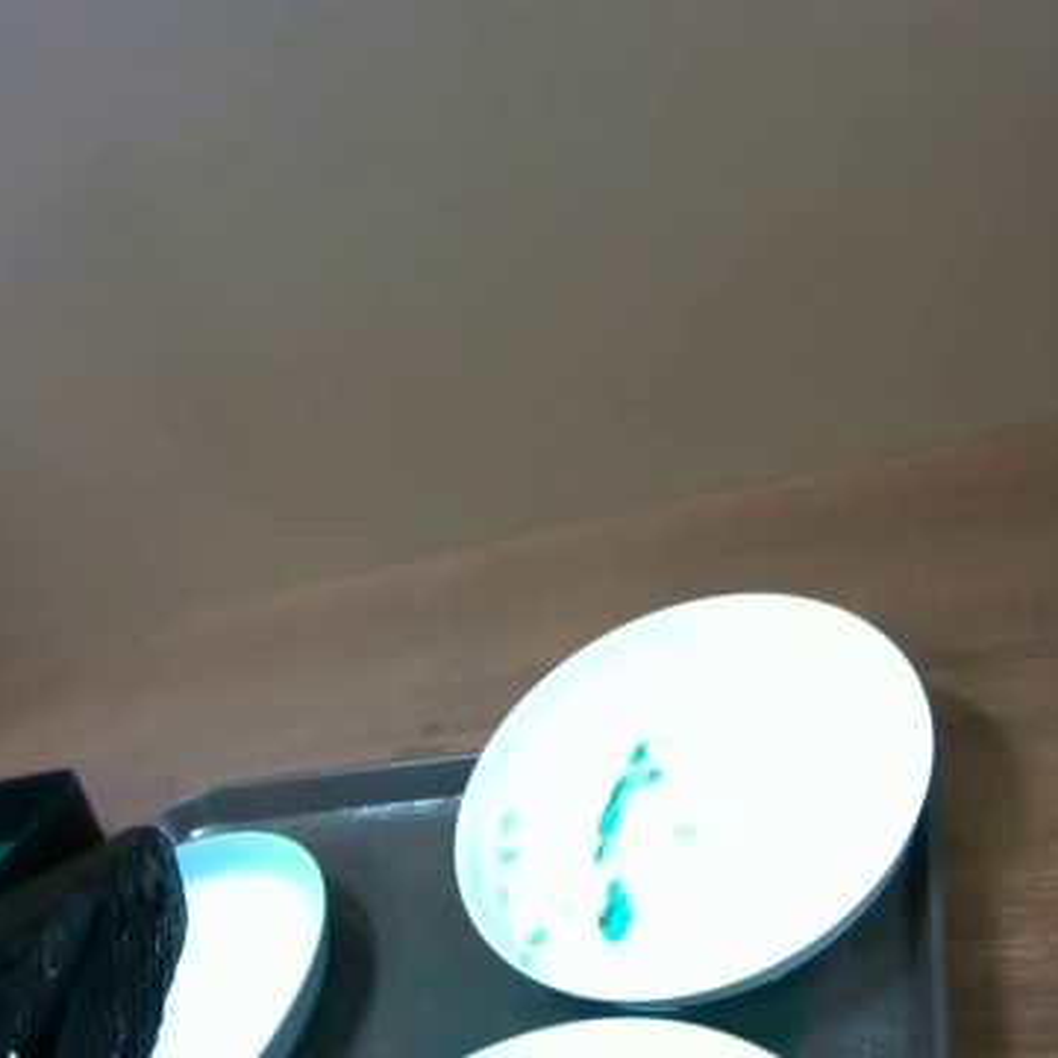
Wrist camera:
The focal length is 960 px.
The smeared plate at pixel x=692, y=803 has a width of 176 mm.
